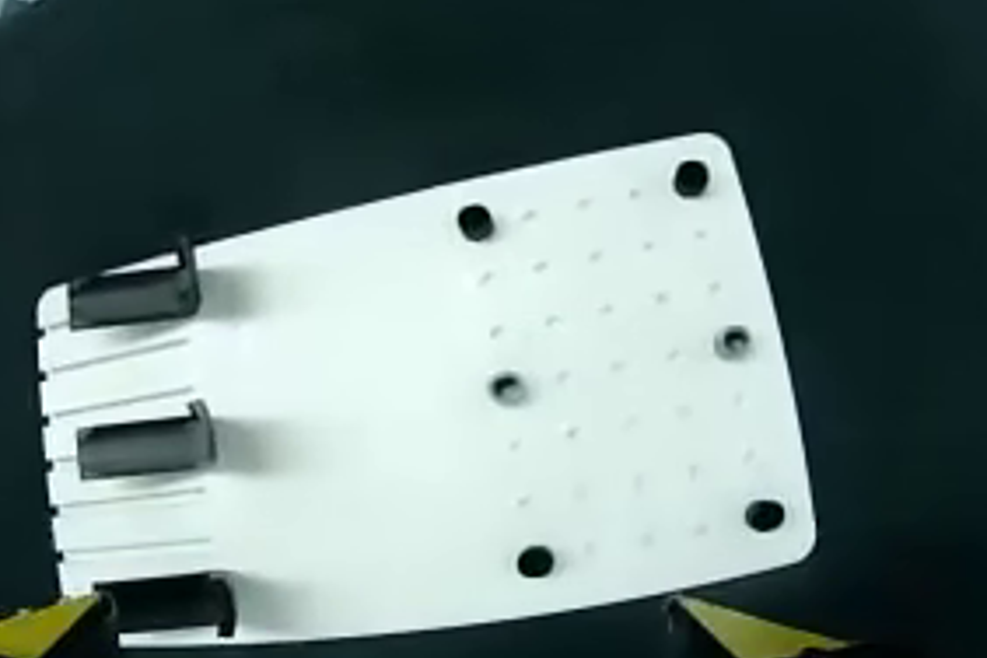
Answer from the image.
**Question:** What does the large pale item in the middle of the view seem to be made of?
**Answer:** Probably plastic

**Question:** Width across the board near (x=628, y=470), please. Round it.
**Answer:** Somewhere near 16 centimeters.

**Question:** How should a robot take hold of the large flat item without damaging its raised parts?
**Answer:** Grip it by its flat edges, keeping clear of the black upright pieces.

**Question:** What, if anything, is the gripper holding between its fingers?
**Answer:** The gripper doesn't appear to be holding anything.

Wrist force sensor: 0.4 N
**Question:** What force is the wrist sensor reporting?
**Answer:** 0.4 N

